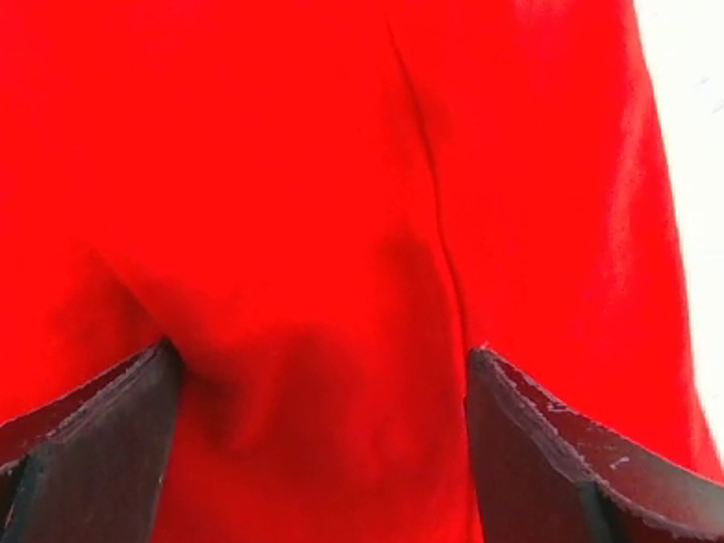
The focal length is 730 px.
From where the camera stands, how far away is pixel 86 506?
9.9cm

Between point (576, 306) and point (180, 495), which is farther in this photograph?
point (576, 306)

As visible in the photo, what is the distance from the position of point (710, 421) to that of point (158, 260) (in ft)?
0.528

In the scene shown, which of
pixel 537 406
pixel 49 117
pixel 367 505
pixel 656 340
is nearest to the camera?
pixel 537 406

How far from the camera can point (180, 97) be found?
143 mm

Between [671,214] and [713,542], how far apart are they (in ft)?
0.499

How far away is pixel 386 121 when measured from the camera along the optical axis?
0.161m

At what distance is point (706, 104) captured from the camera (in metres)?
0.191

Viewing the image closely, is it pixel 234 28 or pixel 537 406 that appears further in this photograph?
pixel 234 28

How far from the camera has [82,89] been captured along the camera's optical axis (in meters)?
0.138

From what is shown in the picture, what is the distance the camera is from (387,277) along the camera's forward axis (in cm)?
15.9

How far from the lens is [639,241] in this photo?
0.596ft

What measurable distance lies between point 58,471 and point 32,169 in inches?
2.77

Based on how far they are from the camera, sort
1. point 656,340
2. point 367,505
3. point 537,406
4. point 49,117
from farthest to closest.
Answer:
point 656,340, point 367,505, point 49,117, point 537,406

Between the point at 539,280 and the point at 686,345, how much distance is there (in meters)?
0.050

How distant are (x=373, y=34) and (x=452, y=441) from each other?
93mm

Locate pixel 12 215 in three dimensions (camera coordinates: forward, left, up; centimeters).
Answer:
(13.6, 6.7, 1.1)

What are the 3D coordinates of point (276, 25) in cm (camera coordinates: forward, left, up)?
(14.9, 1.8, 5.1)

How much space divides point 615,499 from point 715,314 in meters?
0.148

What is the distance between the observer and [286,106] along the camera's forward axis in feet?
0.494

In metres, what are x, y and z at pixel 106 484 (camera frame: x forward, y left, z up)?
(0.107, 0.038, -0.032)

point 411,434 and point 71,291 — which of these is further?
point 411,434

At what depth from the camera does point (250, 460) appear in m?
0.152
